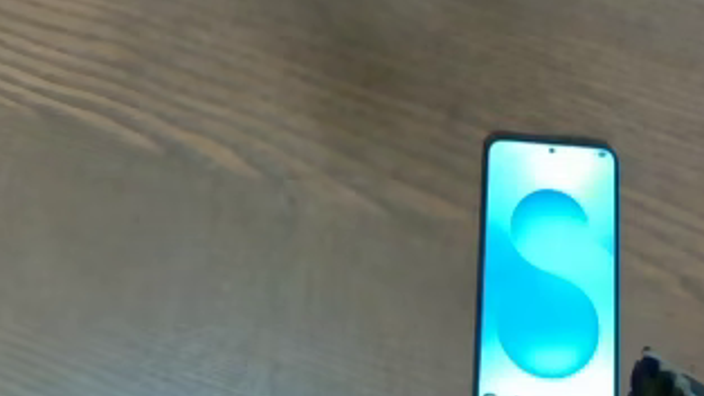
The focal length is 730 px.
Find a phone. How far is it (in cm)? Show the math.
Position in the image: (545, 331)
Edge pixels: (480, 285), (617, 285)
Size in pixels = 617 - 480 = 137 px
True size ~ 7.5 cm
Distance from the camera = focal length * true size / size in pixels = 730 * 7.5 / 137 = 40.0 cm
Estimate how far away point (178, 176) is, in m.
0.421
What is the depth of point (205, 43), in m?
0.440
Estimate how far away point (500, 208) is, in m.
0.409
